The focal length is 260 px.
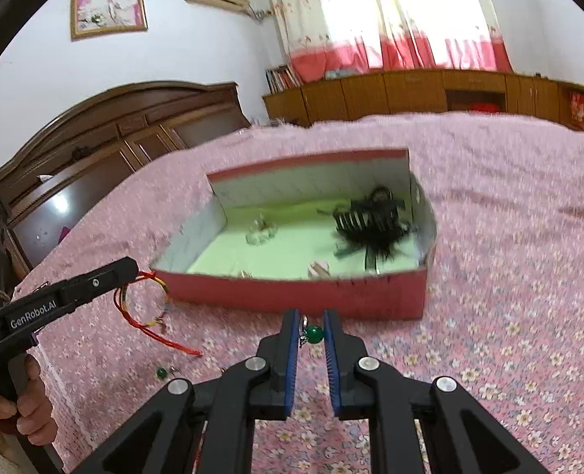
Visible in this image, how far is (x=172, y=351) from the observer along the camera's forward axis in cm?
20.9

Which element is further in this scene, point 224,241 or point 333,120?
point 333,120

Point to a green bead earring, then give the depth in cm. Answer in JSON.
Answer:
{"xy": [314, 333], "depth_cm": 11.1}

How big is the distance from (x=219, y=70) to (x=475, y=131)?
1950 millimetres

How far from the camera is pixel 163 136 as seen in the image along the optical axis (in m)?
1.169

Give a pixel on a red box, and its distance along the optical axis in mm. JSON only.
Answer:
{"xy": [300, 295], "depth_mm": 186}

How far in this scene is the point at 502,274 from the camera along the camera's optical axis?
0.159 metres

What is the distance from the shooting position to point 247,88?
201.6 cm

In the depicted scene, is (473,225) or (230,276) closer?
(230,276)

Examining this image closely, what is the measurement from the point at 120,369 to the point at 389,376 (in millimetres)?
266

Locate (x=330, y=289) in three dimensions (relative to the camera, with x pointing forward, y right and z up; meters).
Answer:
(0.173, 0.027, -0.036)

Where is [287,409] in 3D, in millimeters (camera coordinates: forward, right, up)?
(59, -2, -48)

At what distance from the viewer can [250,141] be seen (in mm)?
1065

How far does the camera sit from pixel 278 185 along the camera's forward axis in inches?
12.94

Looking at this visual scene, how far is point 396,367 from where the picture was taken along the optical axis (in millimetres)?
139

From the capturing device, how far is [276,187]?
13.00 inches

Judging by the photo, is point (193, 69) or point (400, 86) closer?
point (193, 69)

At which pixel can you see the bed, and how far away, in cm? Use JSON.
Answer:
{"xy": [516, 253], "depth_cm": 16.6}

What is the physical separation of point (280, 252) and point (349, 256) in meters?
0.080

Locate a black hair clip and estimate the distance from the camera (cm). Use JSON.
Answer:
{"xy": [368, 222], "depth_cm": 24.8}

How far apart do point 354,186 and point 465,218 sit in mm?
136
